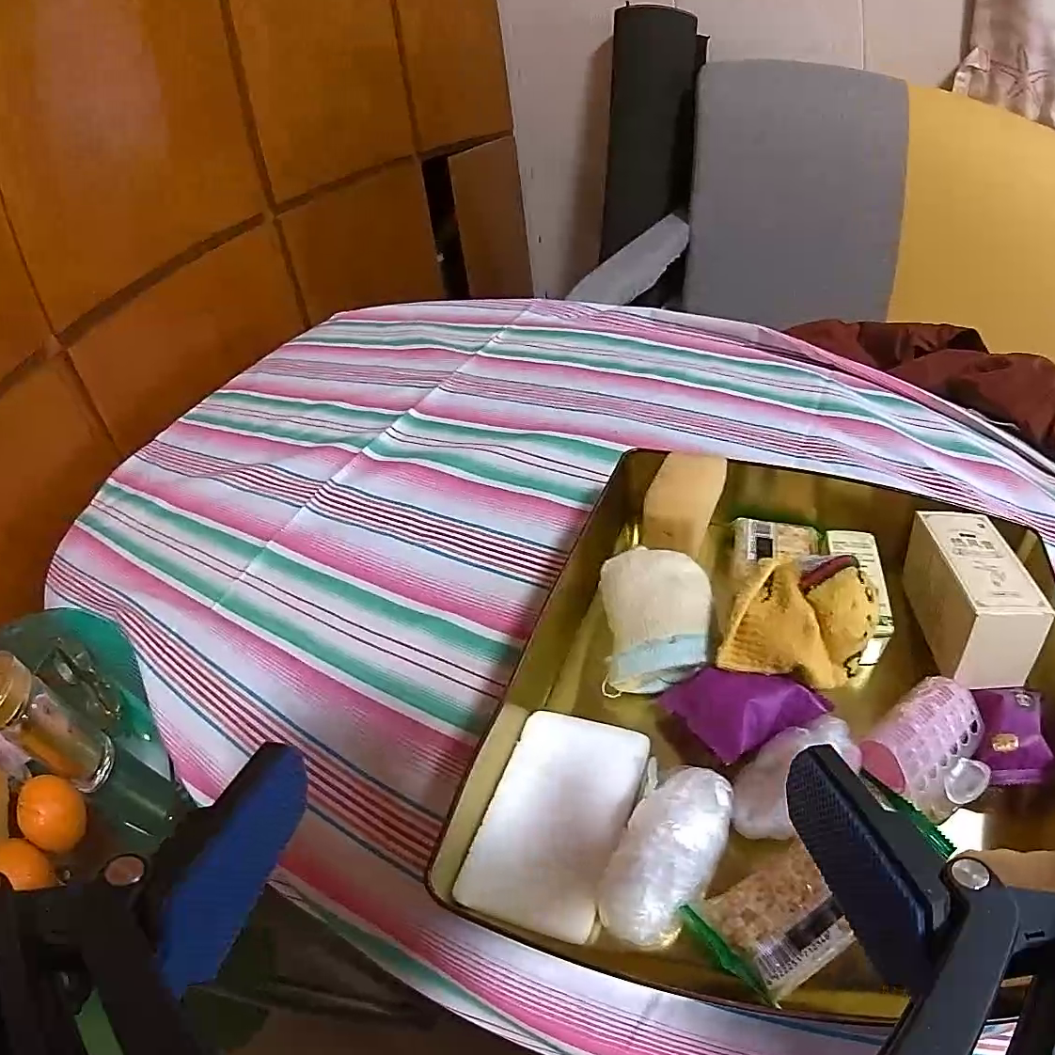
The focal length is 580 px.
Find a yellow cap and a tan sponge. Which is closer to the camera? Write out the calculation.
Yellow cap: at (803, 616), depth ≈ 22.6 cm
Tan sponge: at (685, 498), depth ≈ 29.9 cm
Comparison: 22.6 < 29.9
Answer: yellow cap
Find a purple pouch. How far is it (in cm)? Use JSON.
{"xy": [737, 705], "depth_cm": 22.9}
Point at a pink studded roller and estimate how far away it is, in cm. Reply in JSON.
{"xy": [930, 733], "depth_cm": 20.5}
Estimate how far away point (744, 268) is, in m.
0.881
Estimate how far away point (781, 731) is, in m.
0.228
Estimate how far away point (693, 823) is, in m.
0.195
